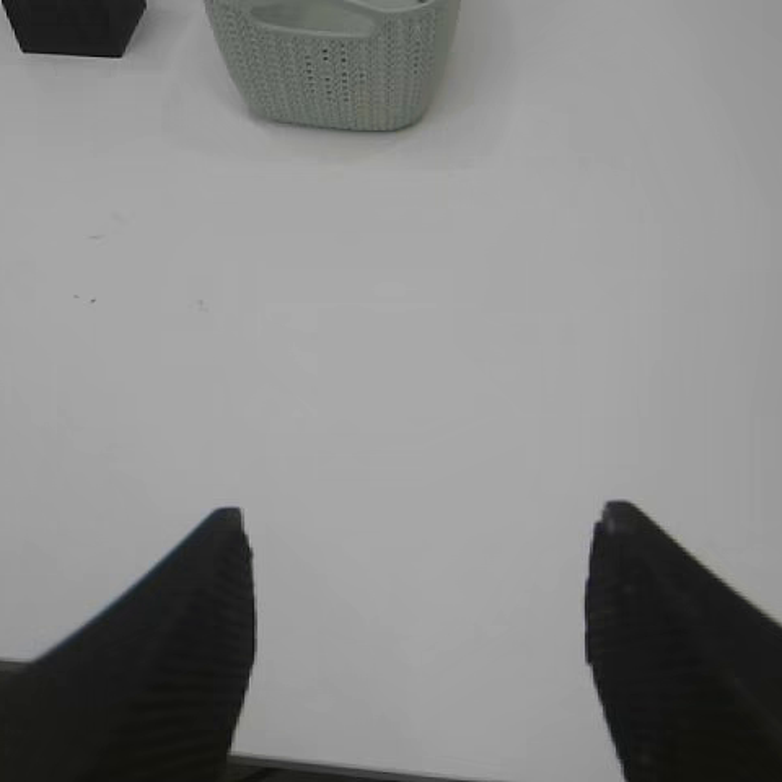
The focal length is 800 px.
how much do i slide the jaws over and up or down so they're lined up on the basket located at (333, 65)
left by 42 mm, up by 36 mm
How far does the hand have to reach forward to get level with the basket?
approx. 403 mm
